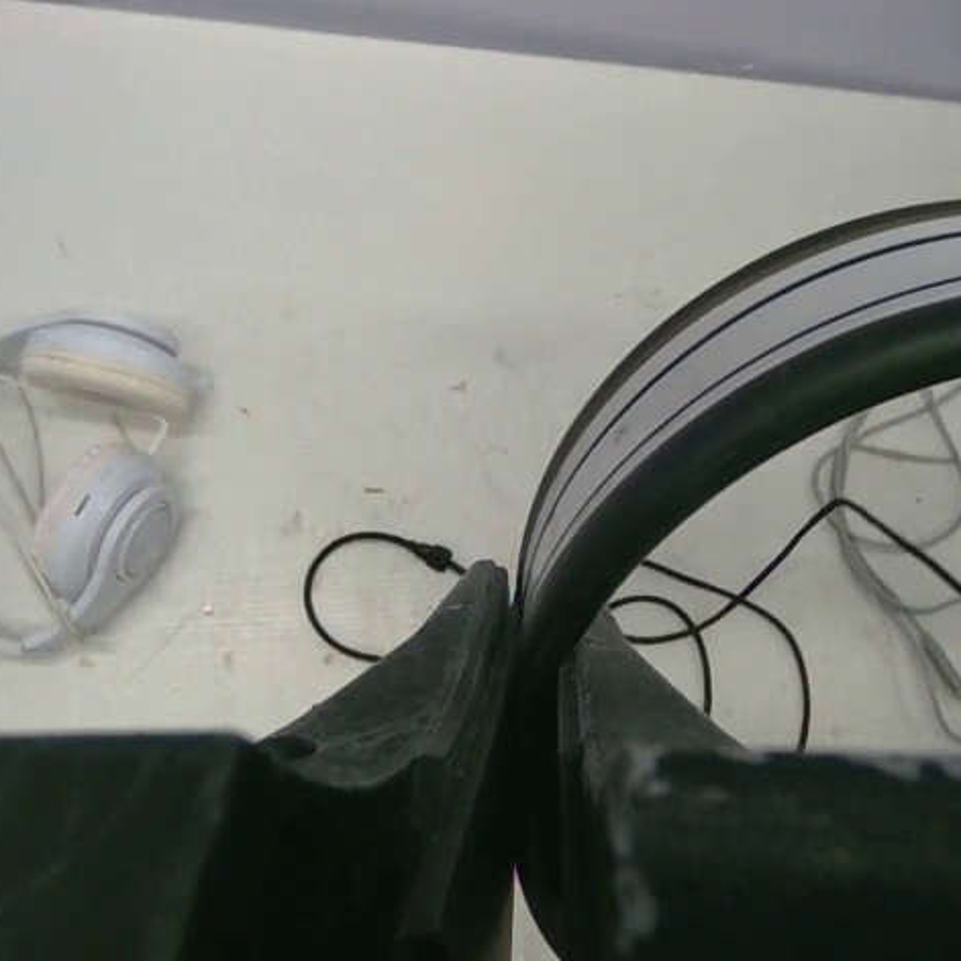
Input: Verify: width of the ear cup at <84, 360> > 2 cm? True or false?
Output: True
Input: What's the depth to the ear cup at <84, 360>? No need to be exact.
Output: 48 cm
